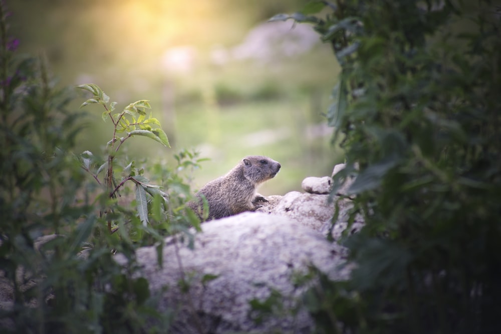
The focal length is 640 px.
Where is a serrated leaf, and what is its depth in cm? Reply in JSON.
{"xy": [142, 204], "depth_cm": 116.1}
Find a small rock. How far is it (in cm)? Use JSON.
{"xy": [317, 185], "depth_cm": 135.0}
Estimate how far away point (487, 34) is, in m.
0.940
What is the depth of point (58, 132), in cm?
91.0
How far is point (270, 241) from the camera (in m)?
1.043
